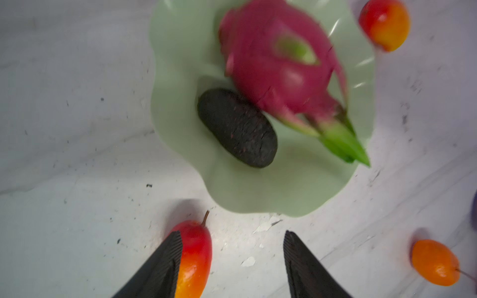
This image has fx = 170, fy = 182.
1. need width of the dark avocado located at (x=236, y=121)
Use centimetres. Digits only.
4.7
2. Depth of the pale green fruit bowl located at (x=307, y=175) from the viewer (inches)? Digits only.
7.0
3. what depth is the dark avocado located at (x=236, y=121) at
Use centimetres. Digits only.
15.0
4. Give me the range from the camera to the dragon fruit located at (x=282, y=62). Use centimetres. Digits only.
12.1
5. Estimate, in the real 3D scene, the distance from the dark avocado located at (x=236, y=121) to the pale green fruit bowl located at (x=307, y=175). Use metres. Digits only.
0.096
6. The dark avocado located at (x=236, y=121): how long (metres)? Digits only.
0.088
